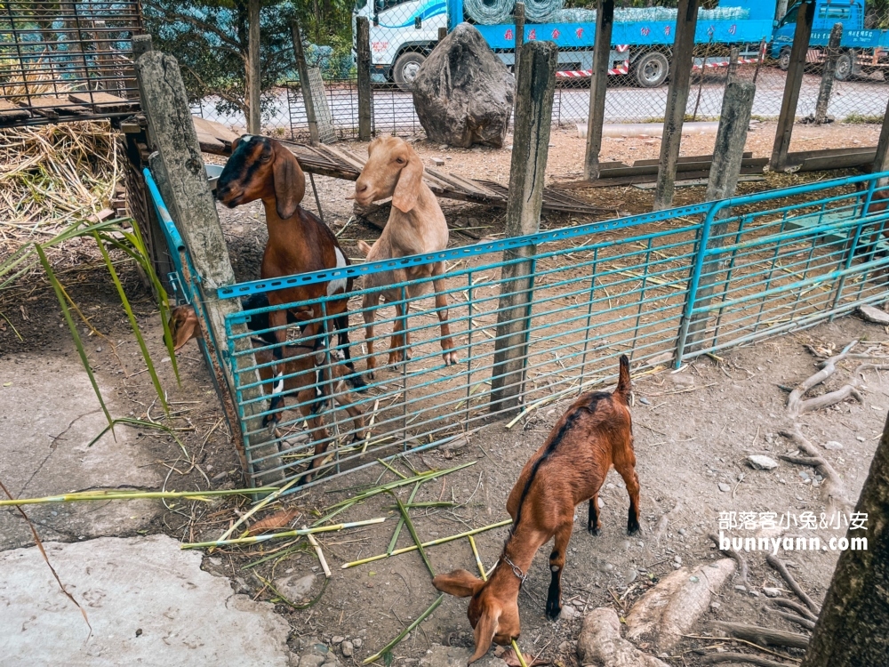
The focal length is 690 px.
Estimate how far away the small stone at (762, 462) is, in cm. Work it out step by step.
Edges: (746, 461), (777, 463)
True size ≈ 18.9 cm
Apparent size = √((777 − 746)² + (463 − 461)²) = 31 px
Depth = focal length × true size ÷ apparent size = 690 × 18.9 ÷ 31 = 420.7 cm
